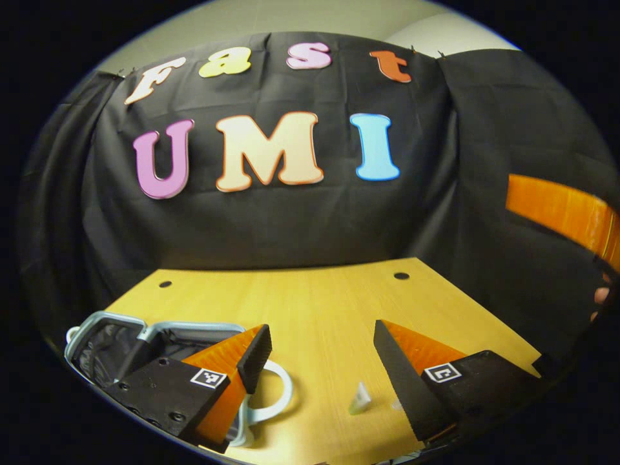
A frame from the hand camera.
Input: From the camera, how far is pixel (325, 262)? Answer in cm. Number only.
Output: 74.1
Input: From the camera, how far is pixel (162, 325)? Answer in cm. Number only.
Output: 29.4
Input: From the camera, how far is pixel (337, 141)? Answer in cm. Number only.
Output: 63.1
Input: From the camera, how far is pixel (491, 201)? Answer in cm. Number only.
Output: 54.9
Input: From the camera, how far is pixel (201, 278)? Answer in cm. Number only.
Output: 64.5
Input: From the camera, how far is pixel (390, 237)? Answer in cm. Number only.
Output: 72.6
